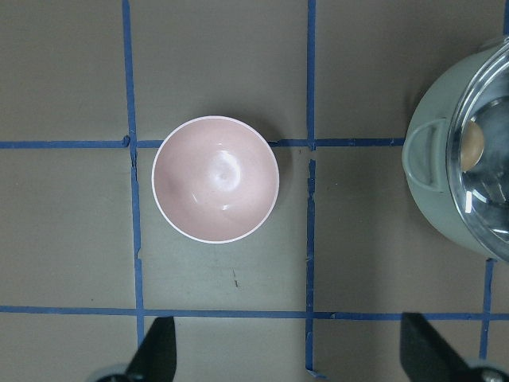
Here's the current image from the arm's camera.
how much do i slide the jaws over and up or down so they're lined up on the bowl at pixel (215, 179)
a: 67 millimetres to the right, 39 millimetres up
b: 67 millimetres to the left, 39 millimetres up
c: 67 millimetres to the right, 39 millimetres down
d: 67 millimetres to the left, 39 millimetres down
b: 67 millimetres to the left, 39 millimetres up

How far forward must the end effector still travel before its fingertips draw level with the bowl?
a: 589 millimetres
b: 335 millimetres
c: 191 millimetres
d: 109 millimetres
b: 335 millimetres

